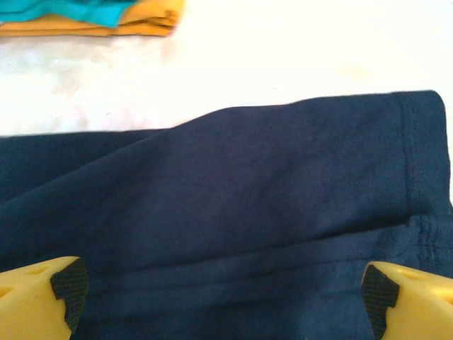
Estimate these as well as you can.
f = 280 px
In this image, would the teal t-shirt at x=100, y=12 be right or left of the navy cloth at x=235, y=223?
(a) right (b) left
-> b
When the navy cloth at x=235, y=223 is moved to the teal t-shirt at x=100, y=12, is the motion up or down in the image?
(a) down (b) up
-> b
